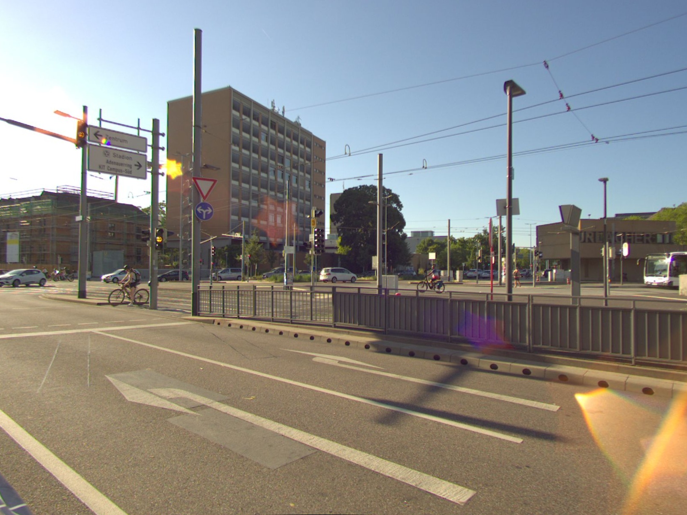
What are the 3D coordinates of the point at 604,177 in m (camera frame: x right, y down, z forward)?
(9.21, -2.77, 15.63)

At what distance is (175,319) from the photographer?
12566 mm

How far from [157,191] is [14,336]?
8.40m

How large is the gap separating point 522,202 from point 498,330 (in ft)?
7.48

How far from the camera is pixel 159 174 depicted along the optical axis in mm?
15807

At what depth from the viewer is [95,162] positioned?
14008 millimetres

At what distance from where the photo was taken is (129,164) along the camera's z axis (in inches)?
585

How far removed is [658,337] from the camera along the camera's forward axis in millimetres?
6324

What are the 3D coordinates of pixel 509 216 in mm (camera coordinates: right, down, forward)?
(2927, -695, 7713)

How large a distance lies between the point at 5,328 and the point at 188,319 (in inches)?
173

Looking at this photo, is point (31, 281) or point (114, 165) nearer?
point (114, 165)

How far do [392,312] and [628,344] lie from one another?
4028mm

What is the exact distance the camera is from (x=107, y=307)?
1621cm

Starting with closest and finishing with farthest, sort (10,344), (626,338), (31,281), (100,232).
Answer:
(626,338), (10,344), (31,281), (100,232)

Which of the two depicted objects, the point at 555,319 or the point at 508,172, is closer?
the point at 555,319

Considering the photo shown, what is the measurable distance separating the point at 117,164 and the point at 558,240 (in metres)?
56.4

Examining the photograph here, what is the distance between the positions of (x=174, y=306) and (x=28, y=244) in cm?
7046

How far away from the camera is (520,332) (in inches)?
293

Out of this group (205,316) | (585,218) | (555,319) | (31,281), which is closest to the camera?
(555,319)

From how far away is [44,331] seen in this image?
9.53m

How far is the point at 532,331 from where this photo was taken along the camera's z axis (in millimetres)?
7309

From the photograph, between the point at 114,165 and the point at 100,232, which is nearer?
the point at 114,165

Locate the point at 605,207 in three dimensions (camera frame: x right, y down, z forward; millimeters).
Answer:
(9411, -1748, 15919)
